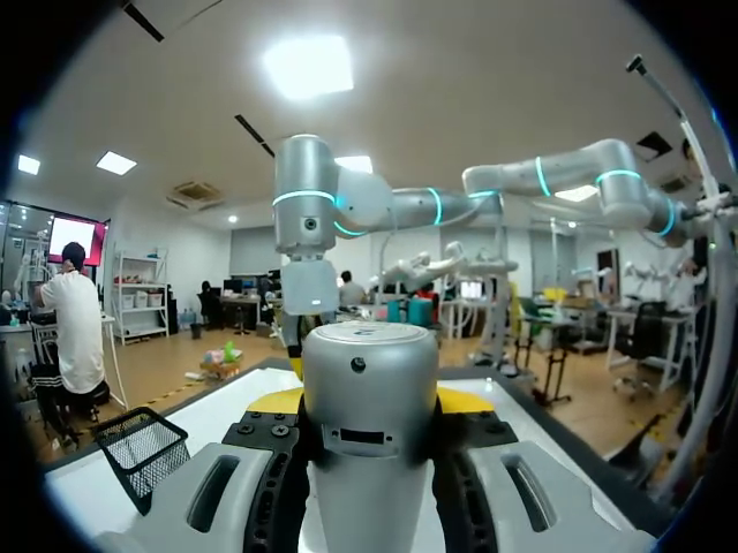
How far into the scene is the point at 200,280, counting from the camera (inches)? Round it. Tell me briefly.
The depth is 176 inches.

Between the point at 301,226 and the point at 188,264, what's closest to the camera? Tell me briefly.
Should be the point at 301,226.

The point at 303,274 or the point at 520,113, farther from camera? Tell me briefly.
The point at 520,113 is further.

